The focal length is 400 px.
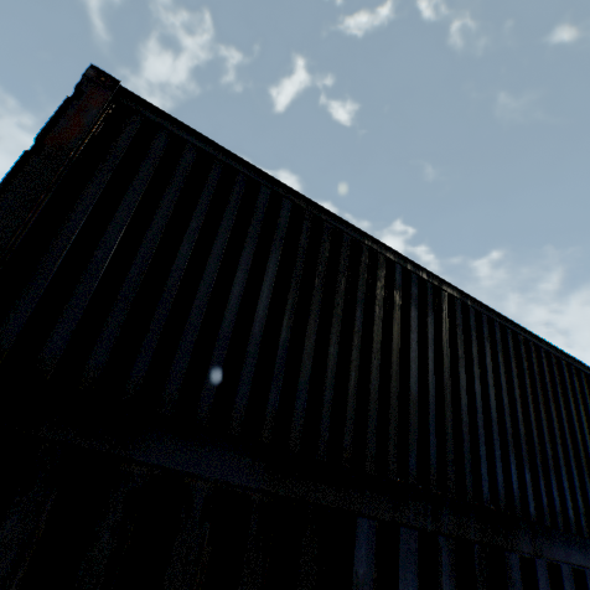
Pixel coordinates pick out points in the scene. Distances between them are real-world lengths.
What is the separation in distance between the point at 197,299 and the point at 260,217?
1.23 m

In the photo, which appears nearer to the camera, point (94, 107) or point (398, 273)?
point (94, 107)

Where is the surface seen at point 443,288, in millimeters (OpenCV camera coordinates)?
(2095, -117, 5652)

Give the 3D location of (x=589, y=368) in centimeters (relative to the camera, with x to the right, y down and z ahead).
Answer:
(532, 130, 737)

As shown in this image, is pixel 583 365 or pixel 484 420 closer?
pixel 484 420

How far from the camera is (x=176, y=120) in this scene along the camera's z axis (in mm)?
3983

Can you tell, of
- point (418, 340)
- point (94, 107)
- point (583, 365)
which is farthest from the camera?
point (583, 365)

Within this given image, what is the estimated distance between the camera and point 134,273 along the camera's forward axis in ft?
10.7

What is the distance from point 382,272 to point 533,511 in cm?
349

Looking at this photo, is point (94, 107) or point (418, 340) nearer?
point (94, 107)

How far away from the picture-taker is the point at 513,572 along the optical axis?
2.53 meters

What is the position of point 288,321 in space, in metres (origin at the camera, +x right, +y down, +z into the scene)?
(-0.07, 0.25, 3.98)

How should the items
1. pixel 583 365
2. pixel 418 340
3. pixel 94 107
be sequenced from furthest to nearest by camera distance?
pixel 583 365, pixel 418 340, pixel 94 107

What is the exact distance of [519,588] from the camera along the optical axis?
252 cm

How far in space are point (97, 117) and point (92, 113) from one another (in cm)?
5

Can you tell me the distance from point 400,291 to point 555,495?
3439mm

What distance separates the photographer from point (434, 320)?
535 centimetres

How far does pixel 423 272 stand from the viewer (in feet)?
18.1

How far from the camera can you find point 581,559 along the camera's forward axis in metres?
2.93

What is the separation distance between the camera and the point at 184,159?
390cm

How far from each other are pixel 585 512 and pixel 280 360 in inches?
206

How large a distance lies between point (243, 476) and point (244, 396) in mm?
1713

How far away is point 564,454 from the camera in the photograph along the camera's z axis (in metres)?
6.01
